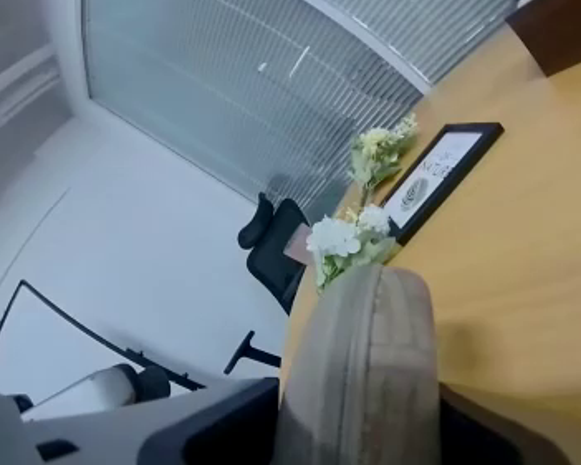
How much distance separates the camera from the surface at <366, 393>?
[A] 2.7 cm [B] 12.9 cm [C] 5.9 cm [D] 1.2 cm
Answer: C
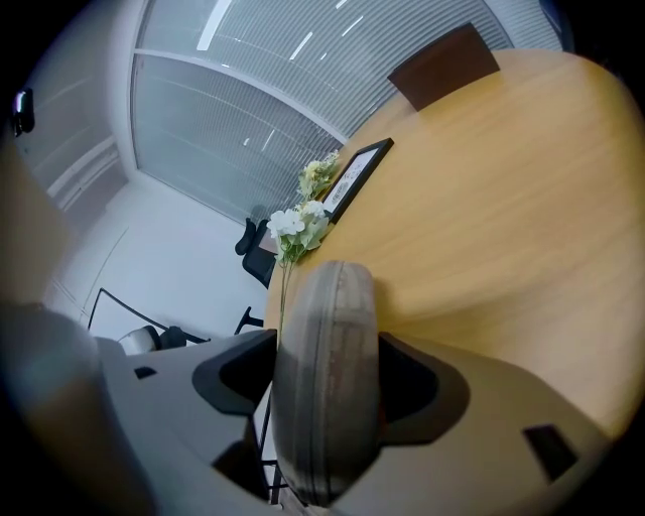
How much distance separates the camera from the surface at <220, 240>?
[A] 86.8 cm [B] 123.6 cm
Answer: B
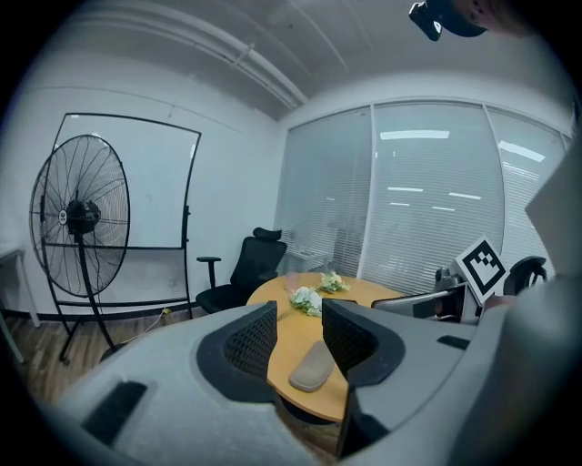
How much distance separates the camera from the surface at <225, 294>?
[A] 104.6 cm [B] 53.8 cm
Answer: A
